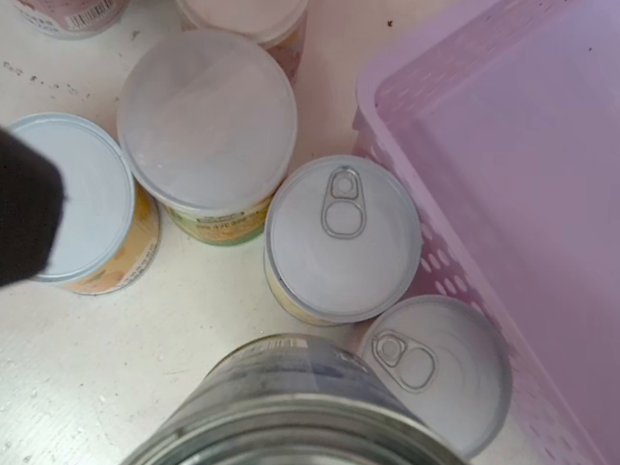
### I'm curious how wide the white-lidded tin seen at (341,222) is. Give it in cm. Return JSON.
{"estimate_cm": 7.5}

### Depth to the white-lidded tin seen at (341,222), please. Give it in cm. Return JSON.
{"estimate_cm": 23.5}

